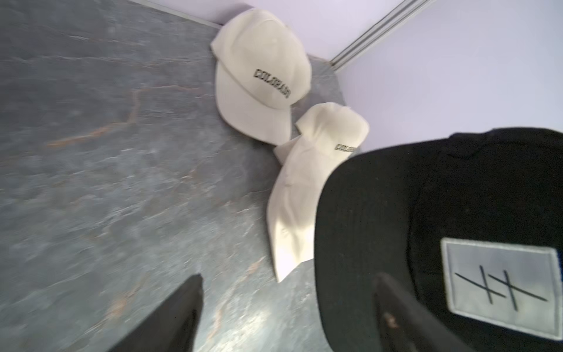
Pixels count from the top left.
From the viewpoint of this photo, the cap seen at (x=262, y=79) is 36.1 cm away.
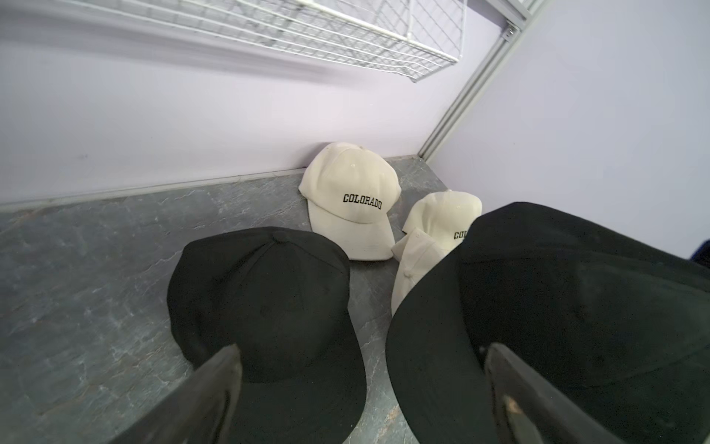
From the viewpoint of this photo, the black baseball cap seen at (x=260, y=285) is 23.6 cm away.
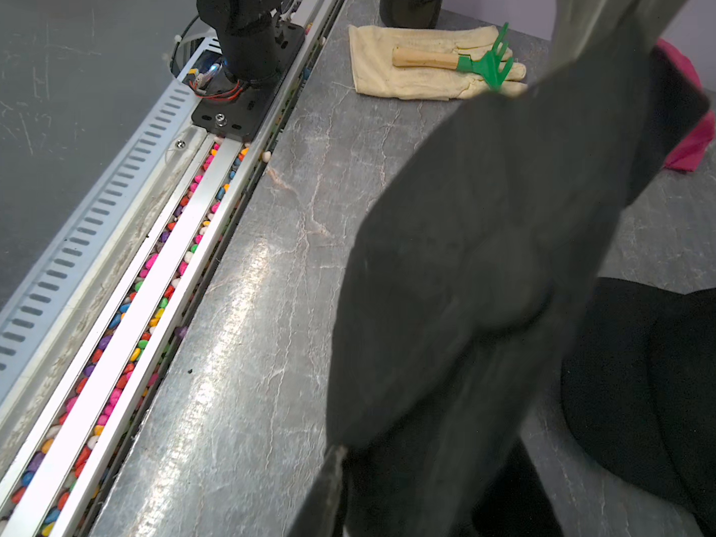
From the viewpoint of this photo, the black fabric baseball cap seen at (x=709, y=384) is 26.4 cm away.
